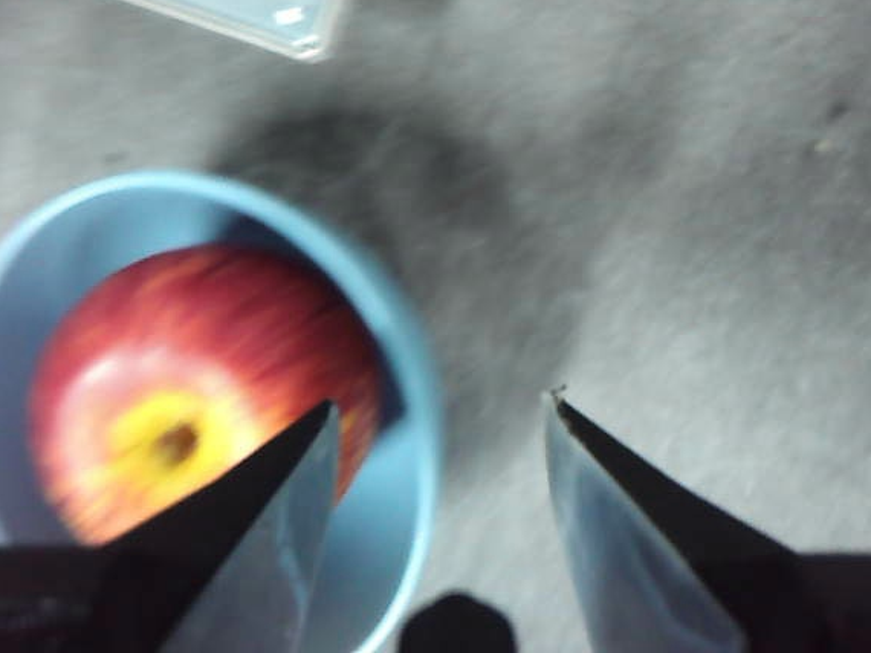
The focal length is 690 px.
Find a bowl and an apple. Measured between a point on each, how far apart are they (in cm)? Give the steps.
Bowl: pixel (115, 220), depth ≈ 15.8 cm
Apple: pixel (202, 347), depth ≈ 13.7 cm
Gap in the image plane ≈ 3.9 cm
Depth gap = 15.8 - 13.7 = 2.1 cm
Distance = √(gap in the image plane² + depth gap²) = √(3.9² + 2.1²) = 4.4 cm
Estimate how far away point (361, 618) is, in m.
0.15
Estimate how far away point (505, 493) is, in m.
0.19
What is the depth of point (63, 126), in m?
0.21
